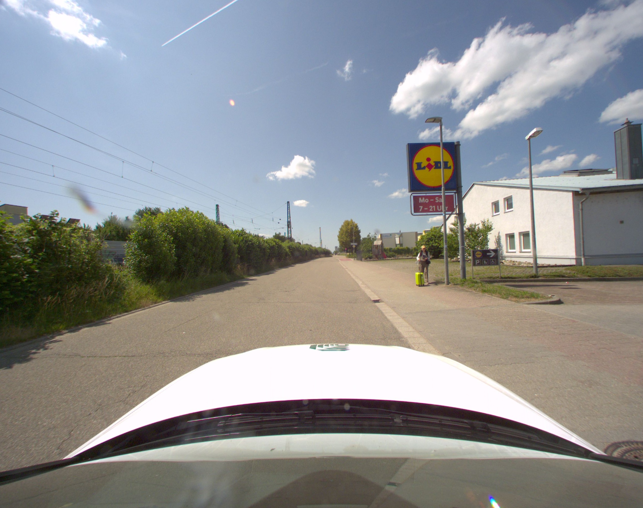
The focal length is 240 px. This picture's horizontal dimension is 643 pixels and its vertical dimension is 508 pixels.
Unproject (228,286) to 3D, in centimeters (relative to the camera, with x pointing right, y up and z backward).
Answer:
(-465, -160, -1150)

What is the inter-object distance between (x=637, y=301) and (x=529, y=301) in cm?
253

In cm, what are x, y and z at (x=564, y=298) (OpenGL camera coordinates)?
(635, -120, -640)

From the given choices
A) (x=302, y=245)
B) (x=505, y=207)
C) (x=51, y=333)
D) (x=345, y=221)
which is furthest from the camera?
(x=345, y=221)

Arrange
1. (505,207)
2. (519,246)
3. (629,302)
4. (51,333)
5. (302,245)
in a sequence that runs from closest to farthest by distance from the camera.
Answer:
(51,333) → (629,302) → (519,246) → (505,207) → (302,245)

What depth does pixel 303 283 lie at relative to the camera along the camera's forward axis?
1221 centimetres

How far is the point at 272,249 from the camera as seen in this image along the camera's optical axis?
26693 millimetres

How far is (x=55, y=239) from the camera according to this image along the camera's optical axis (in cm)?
605

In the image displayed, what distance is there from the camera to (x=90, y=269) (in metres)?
6.87

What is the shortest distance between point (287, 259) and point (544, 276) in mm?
28644

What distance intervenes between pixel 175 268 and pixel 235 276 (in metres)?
4.83

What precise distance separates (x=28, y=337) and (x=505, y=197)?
2424 cm

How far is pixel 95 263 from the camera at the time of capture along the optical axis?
7.16 meters

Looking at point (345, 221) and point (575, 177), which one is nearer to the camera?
point (575, 177)

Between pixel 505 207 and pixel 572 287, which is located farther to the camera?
pixel 505 207

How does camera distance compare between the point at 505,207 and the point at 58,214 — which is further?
the point at 505,207

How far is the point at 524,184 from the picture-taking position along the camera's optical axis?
1604 cm

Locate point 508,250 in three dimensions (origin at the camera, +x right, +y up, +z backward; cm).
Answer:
(1387, 16, -1827)

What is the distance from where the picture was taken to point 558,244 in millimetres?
13650

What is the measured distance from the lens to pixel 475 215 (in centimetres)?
2285

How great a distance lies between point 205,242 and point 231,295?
15.8ft

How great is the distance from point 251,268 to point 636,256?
2232cm

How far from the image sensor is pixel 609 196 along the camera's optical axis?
40.5ft
